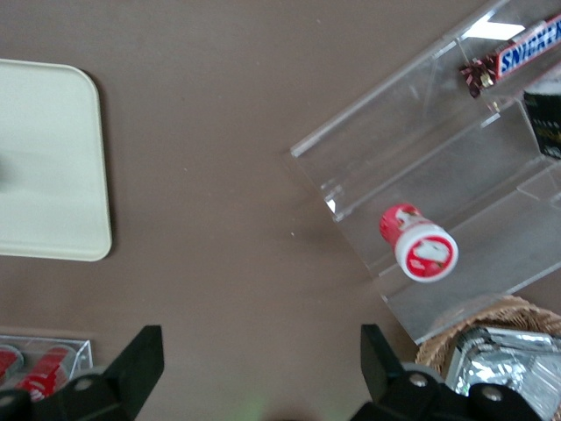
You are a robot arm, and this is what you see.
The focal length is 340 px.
pixel (337,216) vs the red-lid bottle at (419,245) nearer camera:
The red-lid bottle at (419,245).
pixel (362,203) vs pixel (403,388) nearer camera:
Pixel (403,388).
pixel (543,209) vs pixel (60,227) nearer camera:
Pixel (543,209).
depth to pixel (446,206):
47.7cm.
